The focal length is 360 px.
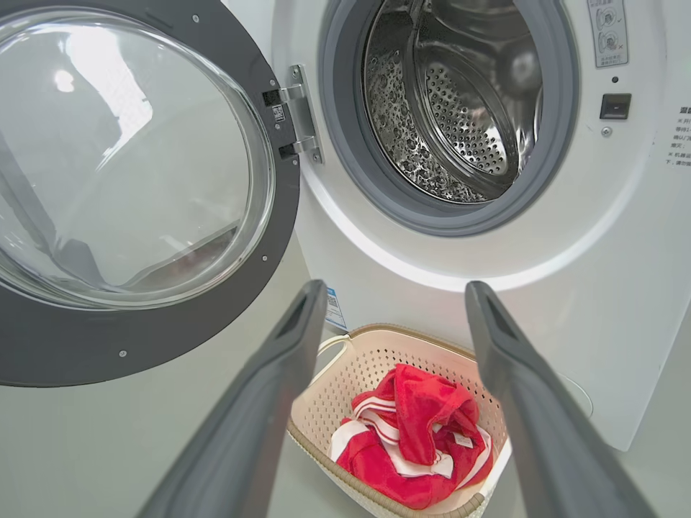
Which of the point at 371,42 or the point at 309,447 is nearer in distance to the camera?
the point at 309,447

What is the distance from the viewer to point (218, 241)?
1.570ft

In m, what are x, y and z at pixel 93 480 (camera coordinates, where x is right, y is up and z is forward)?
(-0.417, -0.366, 0.585)

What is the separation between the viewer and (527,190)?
359mm

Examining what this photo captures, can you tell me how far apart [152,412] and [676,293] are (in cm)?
83.3

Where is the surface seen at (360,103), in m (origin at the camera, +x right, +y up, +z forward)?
(0.021, 0.224, 0.526)

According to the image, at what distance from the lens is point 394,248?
534 millimetres

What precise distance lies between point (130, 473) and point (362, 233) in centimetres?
55.0

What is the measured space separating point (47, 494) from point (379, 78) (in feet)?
3.03

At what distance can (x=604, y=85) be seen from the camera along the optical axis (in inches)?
11.01

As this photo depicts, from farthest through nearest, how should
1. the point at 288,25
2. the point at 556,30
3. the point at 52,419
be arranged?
the point at 52,419
the point at 288,25
the point at 556,30

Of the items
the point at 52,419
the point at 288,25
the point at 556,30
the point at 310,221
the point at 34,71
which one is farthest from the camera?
the point at 52,419

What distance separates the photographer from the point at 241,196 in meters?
0.49

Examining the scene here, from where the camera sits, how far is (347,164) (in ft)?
1.70

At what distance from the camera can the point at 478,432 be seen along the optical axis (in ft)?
1.51

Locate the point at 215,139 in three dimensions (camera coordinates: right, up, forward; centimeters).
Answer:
(-15.5, 14.3, 45.1)

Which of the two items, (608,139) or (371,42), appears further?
(371,42)

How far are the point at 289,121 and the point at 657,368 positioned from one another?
1.771 ft

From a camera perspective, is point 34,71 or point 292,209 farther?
point 292,209

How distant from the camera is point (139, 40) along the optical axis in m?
0.39

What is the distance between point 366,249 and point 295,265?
551mm

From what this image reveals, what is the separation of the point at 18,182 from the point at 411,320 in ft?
1.59

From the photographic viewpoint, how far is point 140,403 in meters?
0.72
